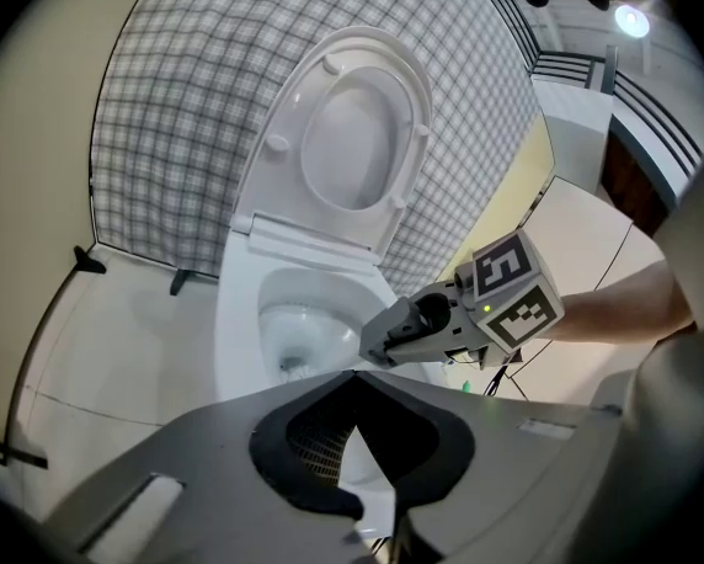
<question>camera to pixel x=363, y=106 distance pls
Roughly is fine.</question>
<answer>about 0.32 m</answer>
<question>Give me the depth of pixel x=507, y=304. Roughly is fine.</question>
<answer>about 0.12 m</answer>
<question>How far away from the viewer does pixel x=292, y=127 sit? Roughly is fine.</question>
<answer>about 0.26 m</answer>
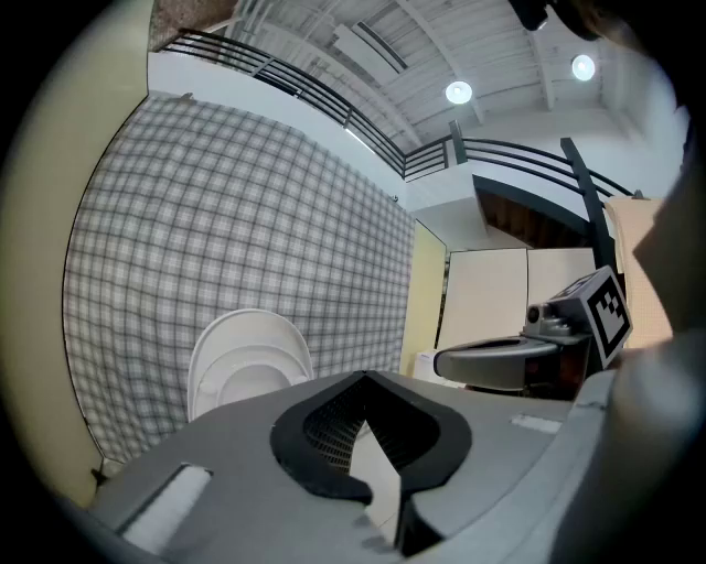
<question>camera to pixel x=463, y=336 distance pls
Roughly is fine.</question>
<answer>about 1.57 m</answer>
<question>Give me the depth of pixel x=482, y=150. Roughly is fine.</question>
<answer>about 1.62 m</answer>
<question>How far away from the viewer does pixel x=492, y=204 sit? Roughly is fine.</question>
<answer>about 1.91 m</answer>
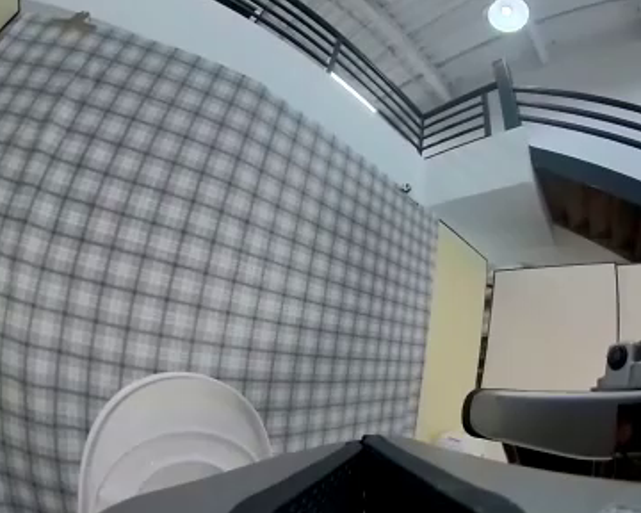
<question>camera to pixel x=517, y=289 distance pls
Roughly is fine.</question>
<answer>about 1.63 m</answer>
<question>Give me the depth of pixel x=586, y=289. Roughly is fine.</question>
<answer>about 1.25 m</answer>
<question>How far away from the viewer does pixel x=180, y=113 sit? Roughly is fine.</question>
<answer>about 0.67 m</answer>
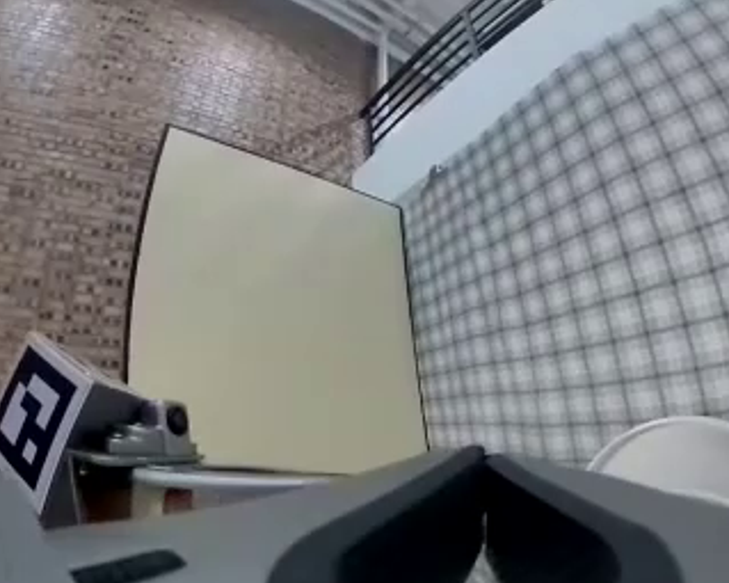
<question>camera to pixel x=341, y=49 distance pls
Roughly is fine.</question>
<answer>about 3.59 m</answer>
<question>Give me the depth of pixel x=446, y=174. Roughly is fine.</question>
<answer>about 1.13 m</answer>
<question>How far away from the viewer does pixel x=675, y=266 sit? Roughly is fine.</question>
<answer>about 0.45 m</answer>
